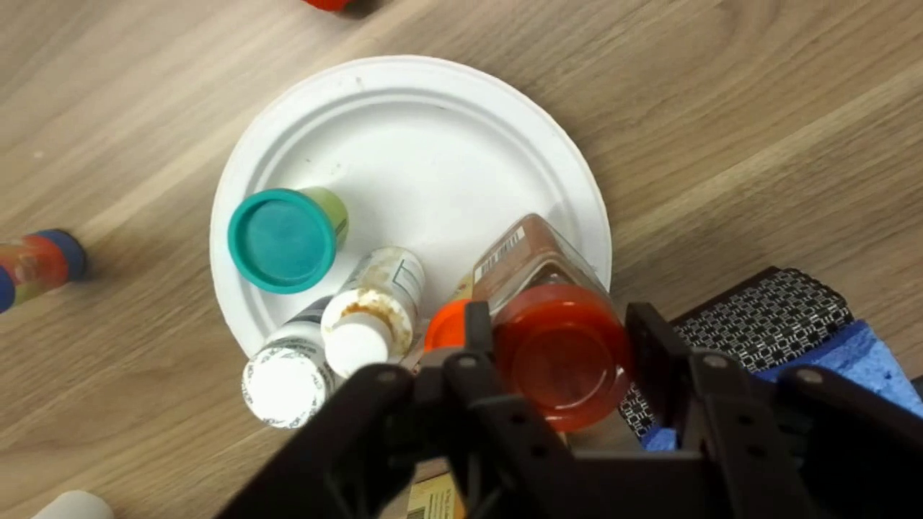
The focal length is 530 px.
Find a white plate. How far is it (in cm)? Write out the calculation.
Position in the image: (443, 157)
Edge pixels: (211, 226), (580, 153)
Apparent size = sqrt((580 - 211)**2 + (226 - 153)**2) = 376 px
Actual size ~ 20.2 cm
Distance from the camera = focal length * actual size / apparent size = 530 * 20.2 / 376 = 28.5 cm
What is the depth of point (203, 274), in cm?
31.9
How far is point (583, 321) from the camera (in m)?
0.154
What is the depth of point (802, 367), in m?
0.122
